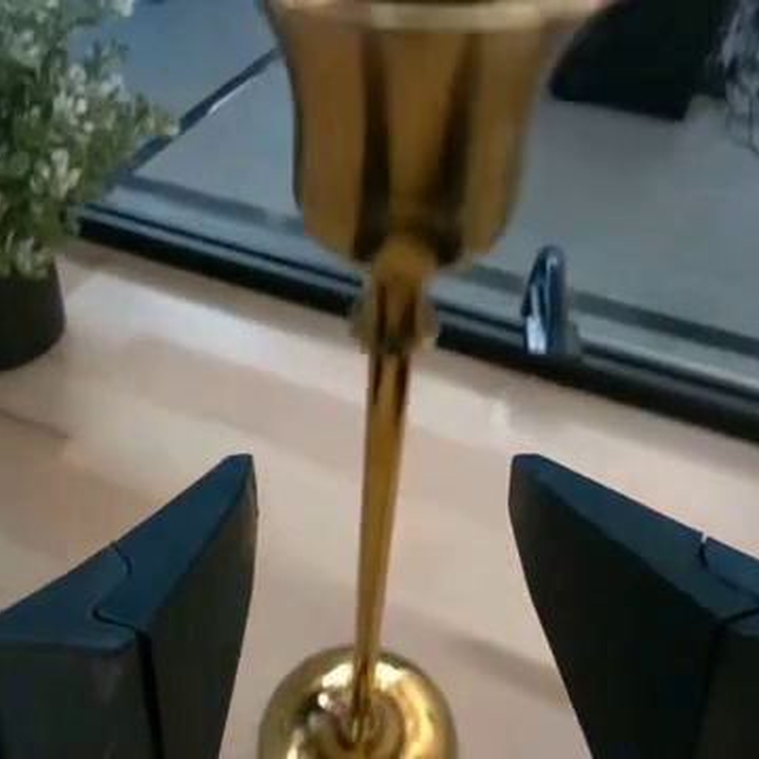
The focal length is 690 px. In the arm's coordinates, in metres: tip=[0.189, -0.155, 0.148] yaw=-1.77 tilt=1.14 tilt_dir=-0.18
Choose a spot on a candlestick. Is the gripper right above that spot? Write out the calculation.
Candlestick: pixel (386, 456)
Going straight down, the gripper lands at: (399, 490)
Offset right in the image: about -0.001 m
Offset up in the image: about 0.002 m
Image right, in the arm's axes = (cos(yaw), sin(yaw)) = (cos(-1.77), sin(-1.77)) = (-0.198, -0.980)
Image up, in the arm's axes = (-sin(yaw), cos(yaw)) = (0.980, -0.198)
Move = offset right * image right + offset up * image up = -0.001 * (-0.198, -0.980) + 0.002 * (0.980, -0.198) = (0.002, 0.001) m
New position = tip + move = (0.189, -0.155) + (0.002, 0.001) = (0.191, -0.154) m
Length of the move = sqrt(0.002^2 + 0.001^2) = 0.002 m
Lined up (within 0.02 m)? 0.002 < 0.02, so yes
